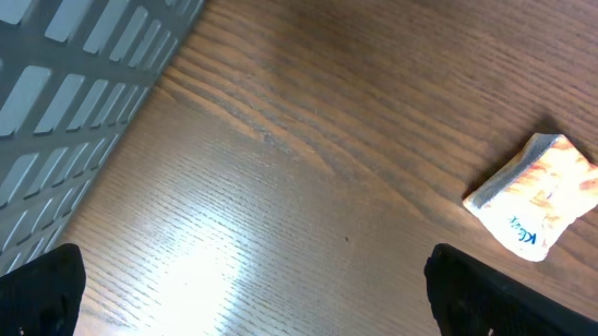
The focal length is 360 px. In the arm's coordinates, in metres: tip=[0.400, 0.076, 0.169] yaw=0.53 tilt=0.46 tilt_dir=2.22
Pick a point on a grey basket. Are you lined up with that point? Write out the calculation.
Grey basket: at (46, 24)
Spot straight below the gripper: (263, 183)
Gap right in the image ≈ -0.062 m
Gap up in the image ≈ 0.068 m
Image right, in the arm's axes = (cos(yaw), sin(yaw)) = (cos(0.53), sin(0.53)) = (0.863, 0.506)
Image up, in the arm's axes = (-sin(yaw), cos(yaw)) = (-0.506, 0.863)
Move = gap right × image right + gap up × image up = -0.062 × (0.863, 0.506) + 0.068 × (-0.506, 0.863) = (-0.088, 0.027) m
Target = tip + move = (0.400, 0.076) + (-0.088, 0.027) = (0.312, 0.103) m
Distance to move = √((-0.088)² + 0.027²) = 0.092 m
Lined up (within 0.02 m)? 0.092 ≥ 0.02, so no
